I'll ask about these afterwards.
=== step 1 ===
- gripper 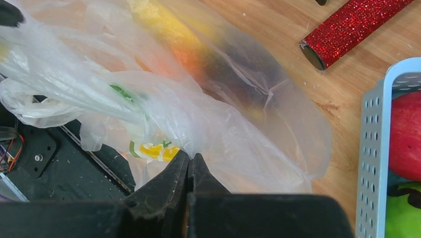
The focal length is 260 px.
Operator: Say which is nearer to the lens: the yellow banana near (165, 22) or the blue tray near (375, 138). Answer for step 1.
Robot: blue tray
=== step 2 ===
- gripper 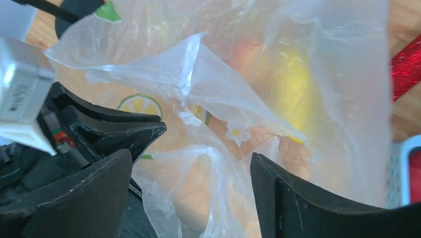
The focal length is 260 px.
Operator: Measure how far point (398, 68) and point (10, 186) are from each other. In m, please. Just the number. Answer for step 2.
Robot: 0.393
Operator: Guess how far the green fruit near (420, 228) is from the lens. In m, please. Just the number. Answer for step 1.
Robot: 0.190
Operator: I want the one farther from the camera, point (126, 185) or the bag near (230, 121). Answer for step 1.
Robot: point (126, 185)
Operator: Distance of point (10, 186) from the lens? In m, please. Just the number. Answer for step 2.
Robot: 0.187
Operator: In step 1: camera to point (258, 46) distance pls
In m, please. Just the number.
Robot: 0.293
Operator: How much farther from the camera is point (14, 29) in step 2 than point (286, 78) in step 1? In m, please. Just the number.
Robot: 0.235
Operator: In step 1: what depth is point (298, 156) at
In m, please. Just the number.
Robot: 0.270
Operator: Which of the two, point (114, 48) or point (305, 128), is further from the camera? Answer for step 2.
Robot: point (305, 128)
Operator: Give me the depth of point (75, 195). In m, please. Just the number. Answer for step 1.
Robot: 0.352
